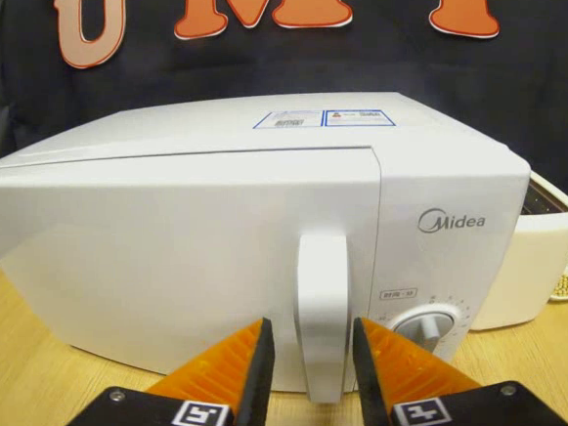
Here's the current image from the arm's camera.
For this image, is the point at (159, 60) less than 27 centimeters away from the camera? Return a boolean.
false
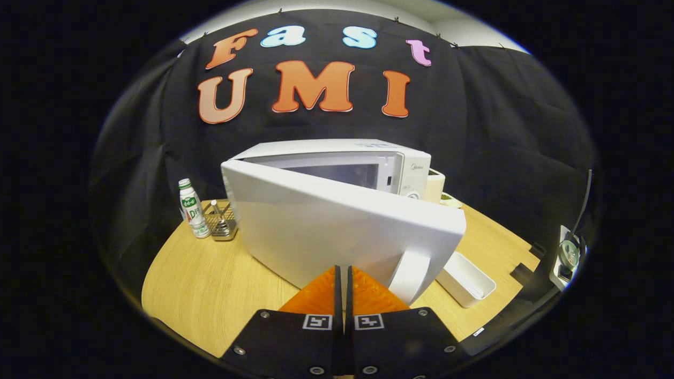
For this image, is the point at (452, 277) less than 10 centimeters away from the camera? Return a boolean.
false
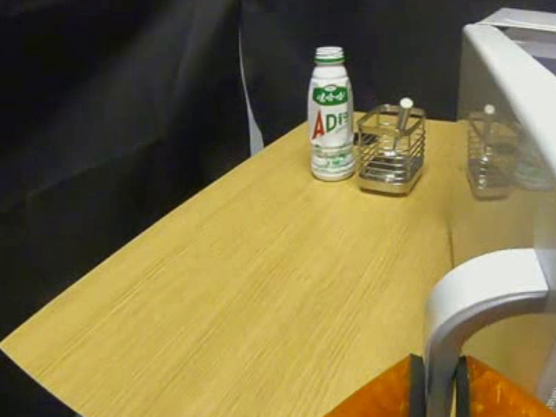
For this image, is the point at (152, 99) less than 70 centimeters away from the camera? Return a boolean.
false
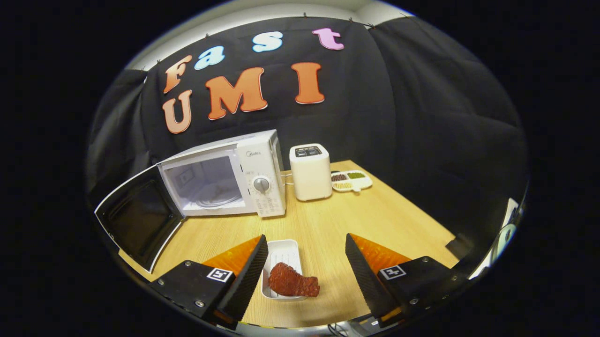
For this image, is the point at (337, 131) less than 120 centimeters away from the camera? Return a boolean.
true
